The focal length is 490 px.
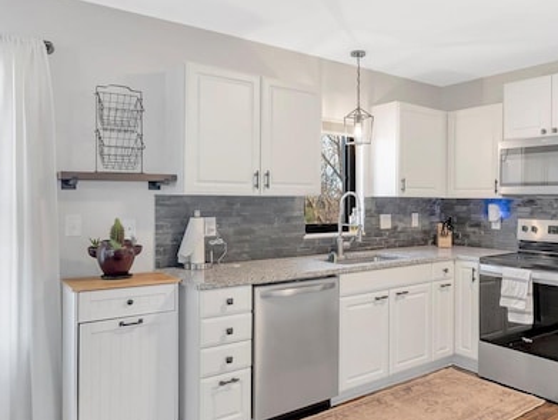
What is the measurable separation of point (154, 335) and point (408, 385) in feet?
6.16

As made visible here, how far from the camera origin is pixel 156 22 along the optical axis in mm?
3082

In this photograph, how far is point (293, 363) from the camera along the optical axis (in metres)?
2.96

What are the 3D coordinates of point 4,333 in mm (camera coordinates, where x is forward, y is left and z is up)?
(2609, 1350, -608)

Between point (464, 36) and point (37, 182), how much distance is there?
9.02 feet

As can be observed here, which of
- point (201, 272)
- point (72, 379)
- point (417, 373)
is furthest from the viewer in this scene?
point (417, 373)

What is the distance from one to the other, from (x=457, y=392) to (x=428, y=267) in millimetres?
870

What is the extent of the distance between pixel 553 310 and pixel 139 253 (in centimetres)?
264

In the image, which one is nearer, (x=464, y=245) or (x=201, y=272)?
(x=201, y=272)

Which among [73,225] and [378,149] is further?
[378,149]

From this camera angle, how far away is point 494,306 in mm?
3514

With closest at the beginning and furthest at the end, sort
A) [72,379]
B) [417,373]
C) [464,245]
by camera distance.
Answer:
[72,379], [417,373], [464,245]

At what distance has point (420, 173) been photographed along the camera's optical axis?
4.04 m

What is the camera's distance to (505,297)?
3377 mm

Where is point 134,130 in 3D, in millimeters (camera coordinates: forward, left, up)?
(3050, 860, 481)

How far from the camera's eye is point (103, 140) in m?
2.95

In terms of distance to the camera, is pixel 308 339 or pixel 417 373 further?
pixel 417 373

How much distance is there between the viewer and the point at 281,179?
3.29 metres

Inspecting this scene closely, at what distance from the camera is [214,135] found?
3.00 meters

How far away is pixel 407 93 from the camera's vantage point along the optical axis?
436 centimetres

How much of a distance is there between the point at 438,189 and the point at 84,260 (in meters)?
2.83

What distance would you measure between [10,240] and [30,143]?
19.6 inches

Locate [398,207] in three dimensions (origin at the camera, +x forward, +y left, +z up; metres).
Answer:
(4.35, -1.08, 0.02)
